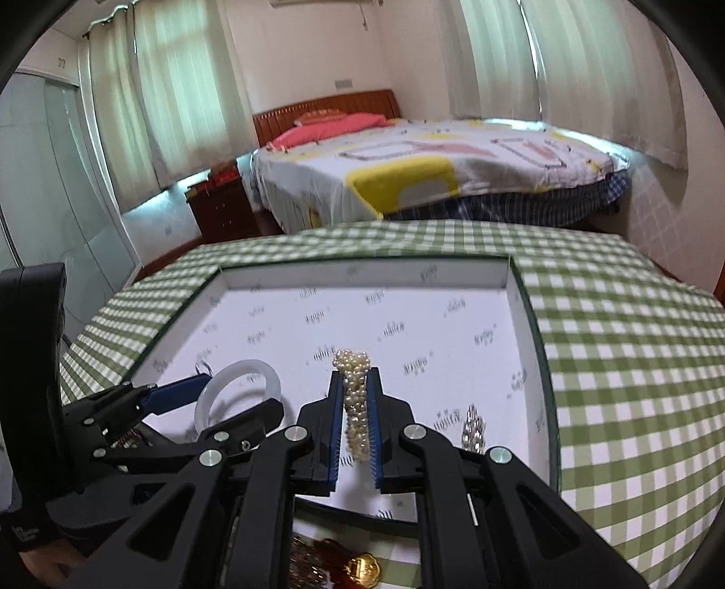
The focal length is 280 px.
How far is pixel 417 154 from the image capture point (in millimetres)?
502

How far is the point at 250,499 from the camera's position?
1.96 inches

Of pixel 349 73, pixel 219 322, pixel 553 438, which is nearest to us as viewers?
pixel 553 438

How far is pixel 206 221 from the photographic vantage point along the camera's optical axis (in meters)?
1.862

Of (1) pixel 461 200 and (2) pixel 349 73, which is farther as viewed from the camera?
(2) pixel 349 73

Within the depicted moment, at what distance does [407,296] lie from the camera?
254 millimetres

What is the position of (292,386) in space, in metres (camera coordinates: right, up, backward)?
(-0.046, -0.057, -0.202)

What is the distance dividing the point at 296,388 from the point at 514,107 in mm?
1828

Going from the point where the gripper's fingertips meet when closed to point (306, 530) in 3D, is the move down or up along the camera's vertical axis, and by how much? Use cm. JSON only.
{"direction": "down", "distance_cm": 8.6}

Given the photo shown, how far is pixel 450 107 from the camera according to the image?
1579 millimetres

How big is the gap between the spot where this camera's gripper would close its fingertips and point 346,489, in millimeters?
65

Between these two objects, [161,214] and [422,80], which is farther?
[161,214]

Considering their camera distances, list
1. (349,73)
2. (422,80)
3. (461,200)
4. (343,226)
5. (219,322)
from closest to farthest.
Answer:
(219,322), (343,226), (461,200), (422,80), (349,73)

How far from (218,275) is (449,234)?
326mm

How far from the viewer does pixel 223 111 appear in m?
1.652

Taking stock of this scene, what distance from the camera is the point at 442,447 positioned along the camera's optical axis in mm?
68

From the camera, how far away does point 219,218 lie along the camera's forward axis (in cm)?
189.4

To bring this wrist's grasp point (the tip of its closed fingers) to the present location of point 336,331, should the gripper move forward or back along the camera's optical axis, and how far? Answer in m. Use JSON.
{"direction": "forward", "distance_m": 0.109}

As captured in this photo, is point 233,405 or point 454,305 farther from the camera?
point 454,305

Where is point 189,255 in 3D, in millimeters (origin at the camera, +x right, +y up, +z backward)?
(-400, 138, -587)

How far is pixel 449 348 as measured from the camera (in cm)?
19.9

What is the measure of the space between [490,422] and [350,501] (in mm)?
95

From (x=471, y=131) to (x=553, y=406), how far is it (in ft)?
4.045

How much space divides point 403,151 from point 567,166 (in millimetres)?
607

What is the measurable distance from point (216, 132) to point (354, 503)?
2.523 m

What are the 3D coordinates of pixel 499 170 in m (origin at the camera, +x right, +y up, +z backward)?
(0.330, 0.318, -0.502)

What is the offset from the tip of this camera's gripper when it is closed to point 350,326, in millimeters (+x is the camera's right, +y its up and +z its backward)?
(-3, 23, -110)
